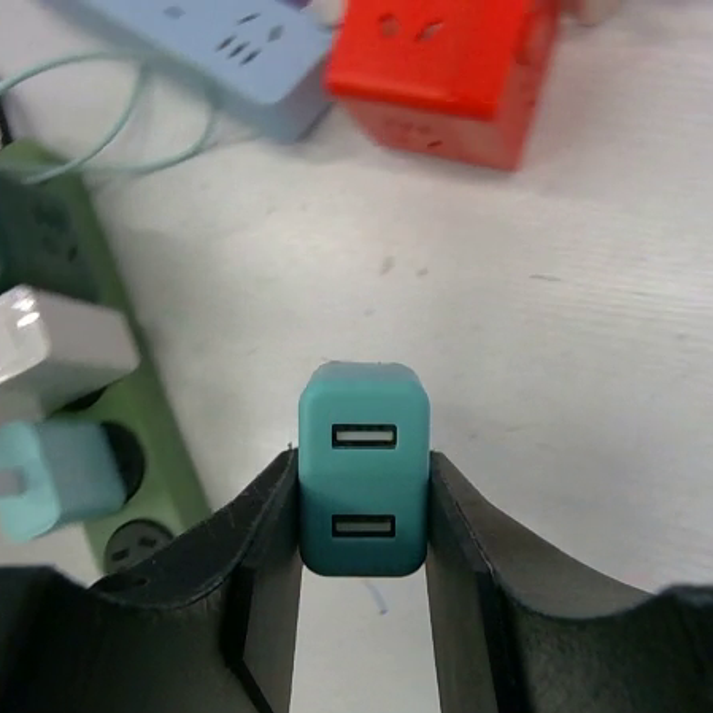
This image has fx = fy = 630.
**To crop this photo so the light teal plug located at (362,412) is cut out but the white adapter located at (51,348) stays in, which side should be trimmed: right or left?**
right

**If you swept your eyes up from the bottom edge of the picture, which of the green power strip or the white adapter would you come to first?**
the green power strip

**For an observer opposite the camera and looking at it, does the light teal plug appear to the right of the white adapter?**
no

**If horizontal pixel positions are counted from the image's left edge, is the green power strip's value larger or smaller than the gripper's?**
smaller

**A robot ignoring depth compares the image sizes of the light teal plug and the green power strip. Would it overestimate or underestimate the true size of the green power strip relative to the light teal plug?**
underestimate

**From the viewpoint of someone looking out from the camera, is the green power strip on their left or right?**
left

